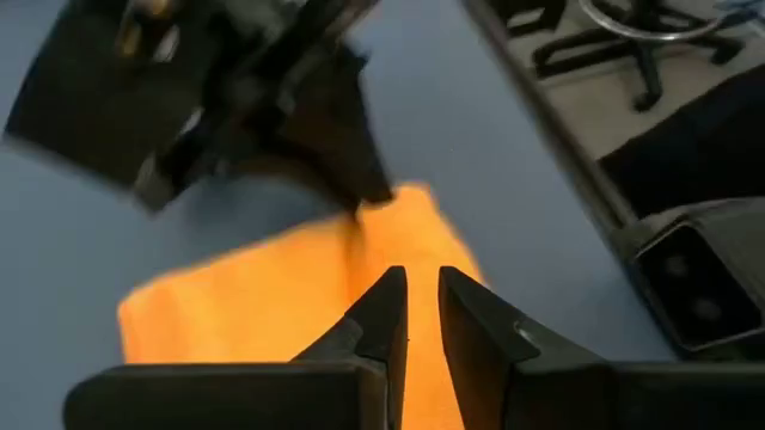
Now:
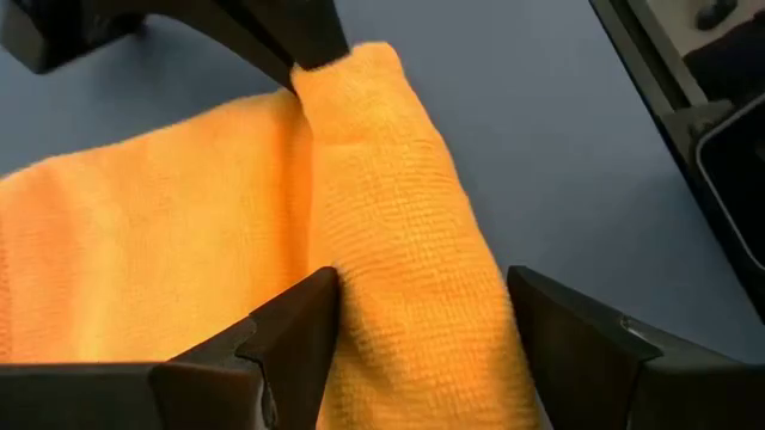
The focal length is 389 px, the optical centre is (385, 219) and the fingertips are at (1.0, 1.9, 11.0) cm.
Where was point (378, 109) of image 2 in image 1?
[419, 229]
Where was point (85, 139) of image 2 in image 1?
[180, 255]
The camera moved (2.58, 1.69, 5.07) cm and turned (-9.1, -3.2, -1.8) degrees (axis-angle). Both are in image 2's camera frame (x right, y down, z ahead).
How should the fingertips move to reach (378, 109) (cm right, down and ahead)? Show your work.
In image 1: (419, 229)
Lens distortion: small
Corrected for the turn = (419, 229) rotated by (9.1, 3.2, 1.8) degrees = (442, 168)
Parallax in x = 442 - 378 = 64 px
Pixels from centre = 442 - 385 = 57 px
Depth = (focal length * move right - pixels from centre * move ahead) / parallax = (389 * 2.58 - 57 * 5.07) / 64 = (1003.62 - 288.99) / 64 = 714.63 / 64 = 11.2 cm
Right of the camera = (x - centre x) * depth / focal length = (378 - 385) * 11.2 / 389 = -0.2 cm
Down from the camera = (y - centre y) * depth / focal length = (109 - 219) * 11.2 / 389 = -3.2 cm
From the fingertips = (right, down, depth) - fingertips = (-0.2, -3.2, 11.2) - (1.0, 1.9, 11.0) = (-1.2, -5.1, 0.2) cm
Between the fingers? no
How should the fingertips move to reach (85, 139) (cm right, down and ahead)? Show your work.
In image 1: (180, 255)
Lens distortion: small
Corrected for the turn = (180, 255) rotated by (9.1, 3.2, 1.8) degrees = (207, 187)
Parallax in x = 207 - 85 = 122 px
Pixels from centre = 207 - 385 = -178 px
Depth = (focal length * move right - pixels from centre * move ahead) / parallax = (389 * 2.58 - (-178) * 5.07) / 122 = (1003.62 - (-902.46)) / 122 = 1906.08 / 122 = 15.6 cm
Right of the camera ~ -12.2 cm
Down from the camera ~ -3.3 cm
From the fingertips = (right, down, depth) - fingertips = (-12.2, -3.3, 15.6) - (1.0, 1.9, 11.0) = (-13.2, -5.2, 4.6) cm
Between the fingers? no
